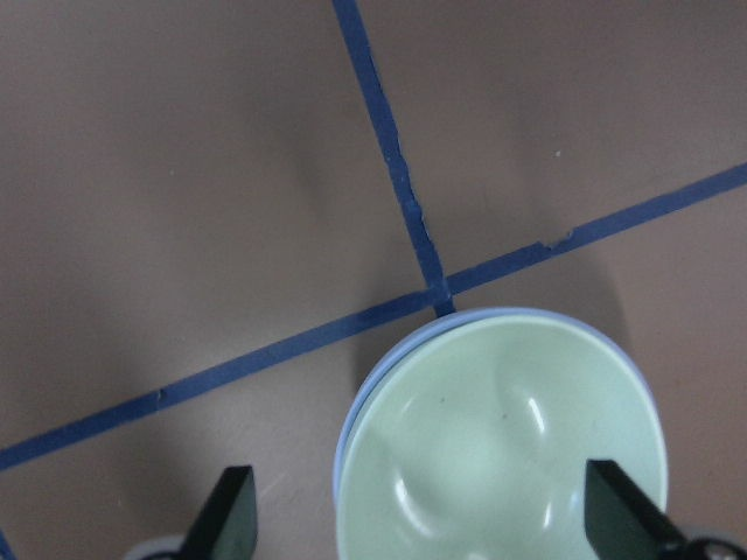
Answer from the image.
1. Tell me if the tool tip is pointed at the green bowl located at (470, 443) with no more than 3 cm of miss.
no
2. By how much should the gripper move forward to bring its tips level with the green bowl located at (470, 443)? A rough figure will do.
10 cm
